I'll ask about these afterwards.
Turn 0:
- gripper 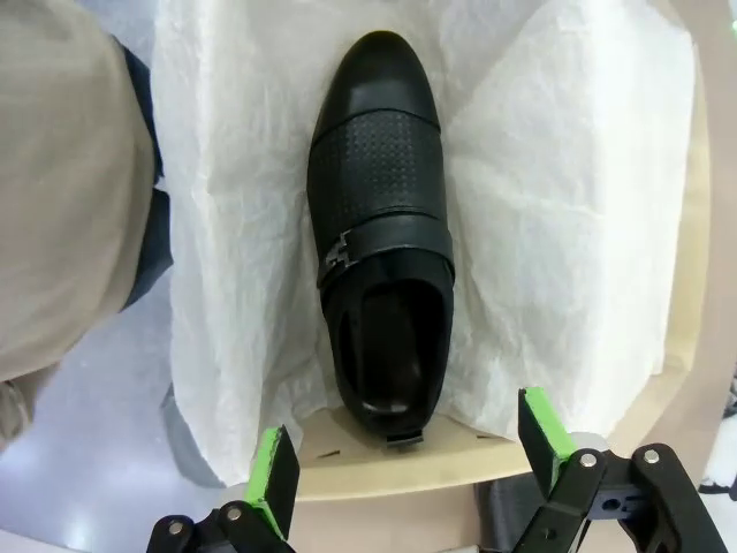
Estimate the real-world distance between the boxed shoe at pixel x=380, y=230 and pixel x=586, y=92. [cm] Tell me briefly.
approx 14.1 cm
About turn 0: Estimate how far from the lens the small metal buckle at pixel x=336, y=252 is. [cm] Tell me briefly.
It's roughly 22.8 cm from the lens.
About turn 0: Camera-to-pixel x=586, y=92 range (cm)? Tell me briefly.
Pixel x=586, y=92 sits about 19.0 cm away.
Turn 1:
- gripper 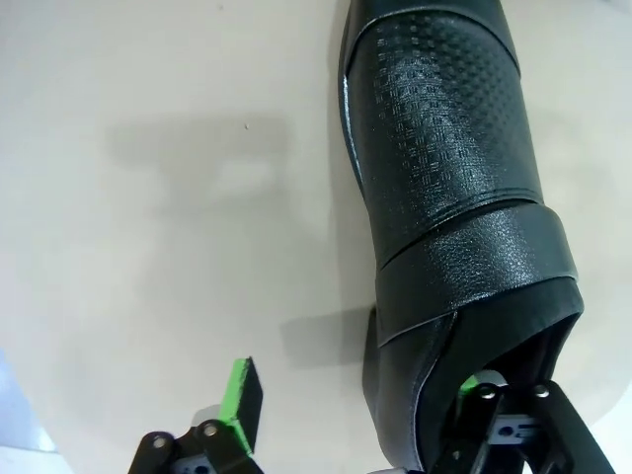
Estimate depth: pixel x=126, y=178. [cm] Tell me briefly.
Pixel x=126, y=178 sits about 13.6 cm away.
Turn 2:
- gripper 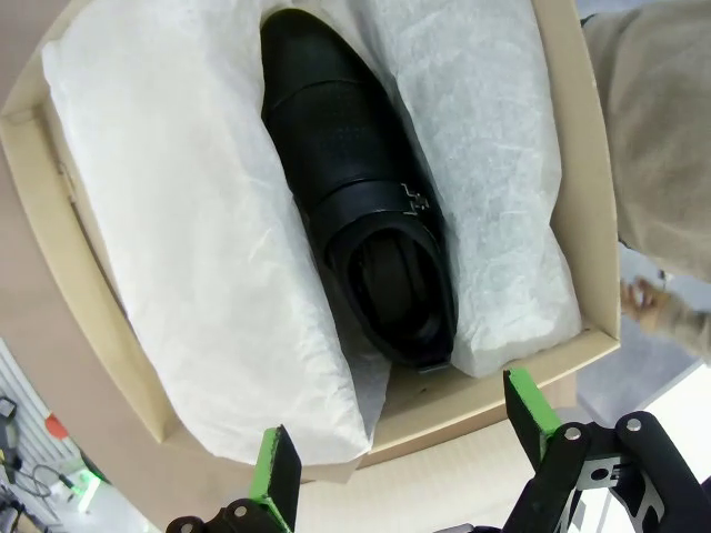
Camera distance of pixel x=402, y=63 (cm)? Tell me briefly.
Approximately 20.7 cm.
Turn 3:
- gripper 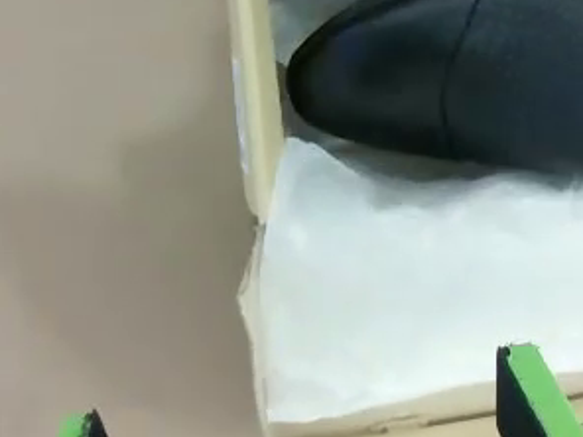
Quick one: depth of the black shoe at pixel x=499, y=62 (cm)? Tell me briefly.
Roughly 27.5 cm from the viewpoint.
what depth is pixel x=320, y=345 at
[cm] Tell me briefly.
It's about 35.3 cm away.
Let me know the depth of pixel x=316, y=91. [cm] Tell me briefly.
Estimated at 32.3 cm.
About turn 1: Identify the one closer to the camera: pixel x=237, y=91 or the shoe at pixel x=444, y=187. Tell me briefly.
That would be the shoe at pixel x=444, y=187.
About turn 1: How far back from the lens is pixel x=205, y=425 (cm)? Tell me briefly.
Pixel x=205, y=425 sits about 9.2 cm away.
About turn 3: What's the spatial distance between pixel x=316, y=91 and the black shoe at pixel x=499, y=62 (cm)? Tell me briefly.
That's roughly 8.7 cm.
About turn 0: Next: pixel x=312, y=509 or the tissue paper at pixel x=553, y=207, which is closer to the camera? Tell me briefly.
The tissue paper at pixel x=553, y=207.
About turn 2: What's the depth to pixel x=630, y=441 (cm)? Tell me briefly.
8.7 cm.
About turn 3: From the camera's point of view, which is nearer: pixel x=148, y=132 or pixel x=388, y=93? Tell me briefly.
pixel x=388, y=93
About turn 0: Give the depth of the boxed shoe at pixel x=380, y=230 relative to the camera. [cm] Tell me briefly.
Close to 22.0 cm.
